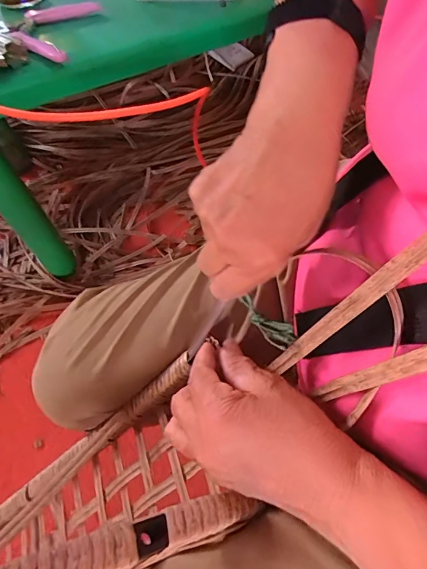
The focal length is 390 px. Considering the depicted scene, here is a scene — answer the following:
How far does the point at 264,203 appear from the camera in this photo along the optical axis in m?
0.216

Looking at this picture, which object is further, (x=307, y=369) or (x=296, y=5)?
(x=307, y=369)

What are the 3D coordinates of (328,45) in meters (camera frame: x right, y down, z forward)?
(0.071, -0.147, 0.219)

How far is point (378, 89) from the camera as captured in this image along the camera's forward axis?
0.200m

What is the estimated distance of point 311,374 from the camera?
293mm

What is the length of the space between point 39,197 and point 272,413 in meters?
0.992

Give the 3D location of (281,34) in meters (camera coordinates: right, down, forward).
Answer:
(0.044, -0.161, 0.232)

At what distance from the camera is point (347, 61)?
220 mm

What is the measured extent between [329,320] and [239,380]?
8.0 cm

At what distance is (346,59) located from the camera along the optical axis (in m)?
0.220

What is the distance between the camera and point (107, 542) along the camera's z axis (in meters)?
0.215

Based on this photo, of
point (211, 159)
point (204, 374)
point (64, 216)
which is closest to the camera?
point (204, 374)

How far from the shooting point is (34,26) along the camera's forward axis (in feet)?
1.776

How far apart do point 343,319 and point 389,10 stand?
173mm

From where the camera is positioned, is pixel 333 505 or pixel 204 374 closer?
pixel 333 505

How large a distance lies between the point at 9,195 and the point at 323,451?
671 mm

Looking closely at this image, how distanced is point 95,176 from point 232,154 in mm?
900

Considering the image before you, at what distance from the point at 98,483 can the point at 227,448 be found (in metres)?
0.261

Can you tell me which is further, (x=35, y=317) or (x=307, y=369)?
(x=35, y=317)

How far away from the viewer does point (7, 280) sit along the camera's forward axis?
0.919 m

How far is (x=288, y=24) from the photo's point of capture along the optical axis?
229mm

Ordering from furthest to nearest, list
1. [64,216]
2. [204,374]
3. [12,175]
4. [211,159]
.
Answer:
[211,159] > [64,216] > [12,175] > [204,374]

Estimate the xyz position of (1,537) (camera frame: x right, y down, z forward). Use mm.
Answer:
(-154, 186, 346)
